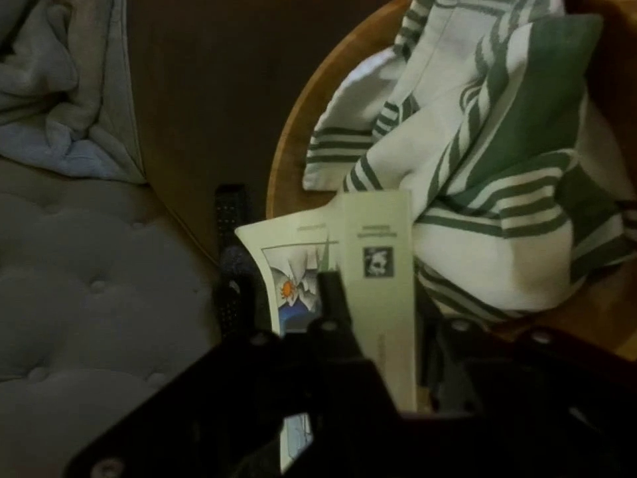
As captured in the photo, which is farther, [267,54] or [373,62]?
[267,54]

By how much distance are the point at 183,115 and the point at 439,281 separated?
1.494 ft

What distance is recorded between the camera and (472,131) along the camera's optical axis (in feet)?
0.975

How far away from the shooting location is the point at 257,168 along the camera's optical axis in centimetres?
59.7

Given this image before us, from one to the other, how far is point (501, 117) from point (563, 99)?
0.032m

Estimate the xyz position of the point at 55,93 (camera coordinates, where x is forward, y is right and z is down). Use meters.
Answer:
(0.738, -0.413, -0.228)

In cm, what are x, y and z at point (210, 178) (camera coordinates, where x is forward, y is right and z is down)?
(64.8, -14.7, -8.2)

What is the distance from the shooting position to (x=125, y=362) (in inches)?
23.50

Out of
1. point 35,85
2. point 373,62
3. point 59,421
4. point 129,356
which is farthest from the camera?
point 35,85

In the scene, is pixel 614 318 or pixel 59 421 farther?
pixel 59 421

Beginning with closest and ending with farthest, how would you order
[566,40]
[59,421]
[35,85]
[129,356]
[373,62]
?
[566,40]
[373,62]
[59,421]
[129,356]
[35,85]

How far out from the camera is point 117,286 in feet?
2.181

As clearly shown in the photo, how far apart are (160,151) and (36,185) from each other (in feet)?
0.677

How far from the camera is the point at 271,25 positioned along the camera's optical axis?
552 mm

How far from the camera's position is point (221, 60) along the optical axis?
59.6 centimetres

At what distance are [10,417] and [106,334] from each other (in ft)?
0.455

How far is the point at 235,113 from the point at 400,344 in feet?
1.636

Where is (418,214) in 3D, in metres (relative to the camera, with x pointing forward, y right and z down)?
(0.330, 0.066, -0.016)

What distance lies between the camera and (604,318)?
11.54 inches

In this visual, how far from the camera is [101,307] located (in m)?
0.634

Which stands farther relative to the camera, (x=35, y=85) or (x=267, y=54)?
(x=35, y=85)

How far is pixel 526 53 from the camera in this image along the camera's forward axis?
27.5 cm

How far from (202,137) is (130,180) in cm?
20.4
